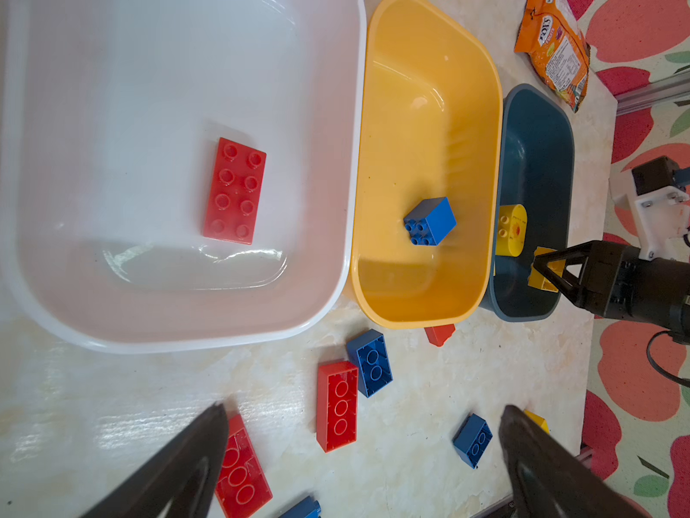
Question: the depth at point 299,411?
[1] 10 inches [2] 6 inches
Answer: 1

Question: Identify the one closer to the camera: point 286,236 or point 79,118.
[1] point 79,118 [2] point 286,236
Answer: 1

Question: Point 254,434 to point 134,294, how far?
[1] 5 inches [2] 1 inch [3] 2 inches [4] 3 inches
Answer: 1

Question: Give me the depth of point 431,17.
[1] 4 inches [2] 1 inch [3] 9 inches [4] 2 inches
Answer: 3

